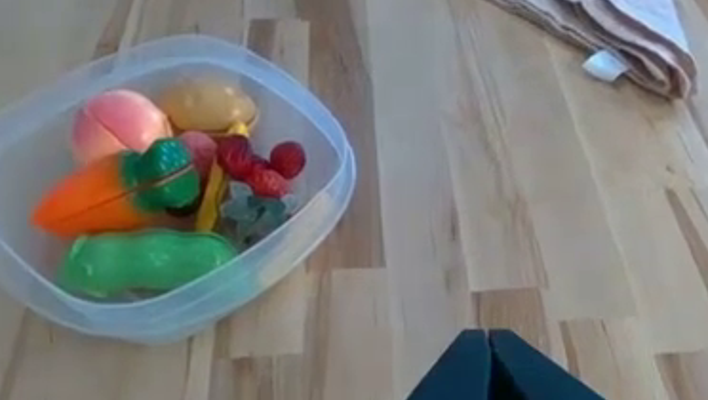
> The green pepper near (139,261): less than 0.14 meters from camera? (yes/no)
No.
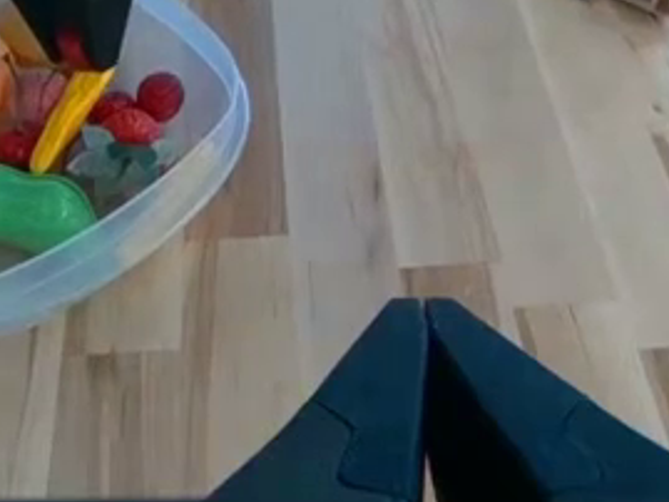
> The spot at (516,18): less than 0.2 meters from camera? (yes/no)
No.
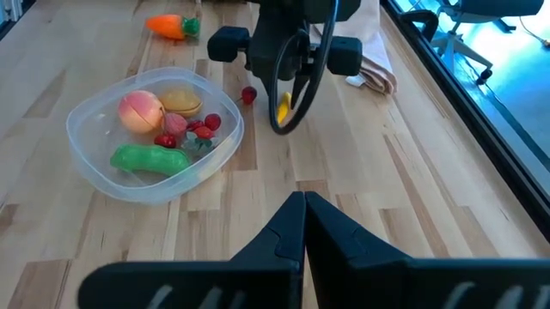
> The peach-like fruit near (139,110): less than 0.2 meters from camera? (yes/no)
No.
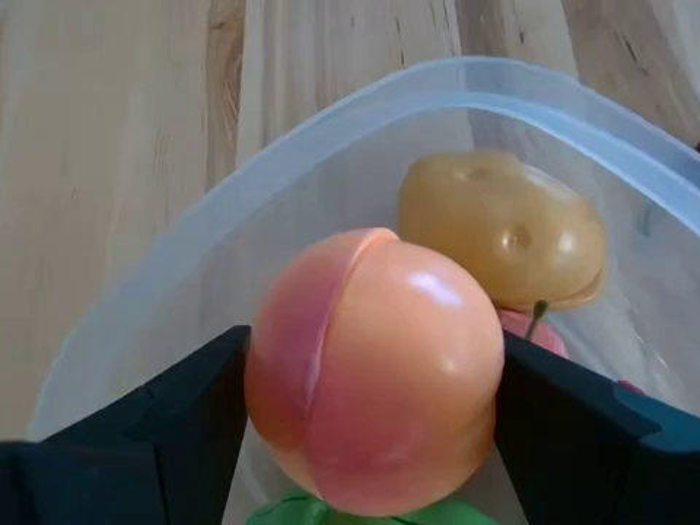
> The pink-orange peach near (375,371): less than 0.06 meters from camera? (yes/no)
No.
